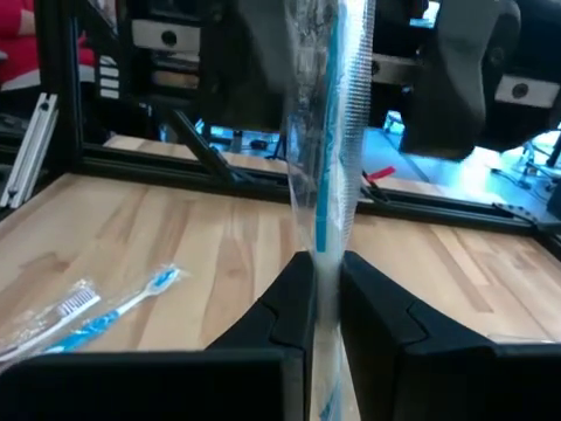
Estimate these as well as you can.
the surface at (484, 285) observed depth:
18 in
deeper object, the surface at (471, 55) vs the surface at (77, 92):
the surface at (77, 92)
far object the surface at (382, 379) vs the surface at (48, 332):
the surface at (48, 332)
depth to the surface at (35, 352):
11 in
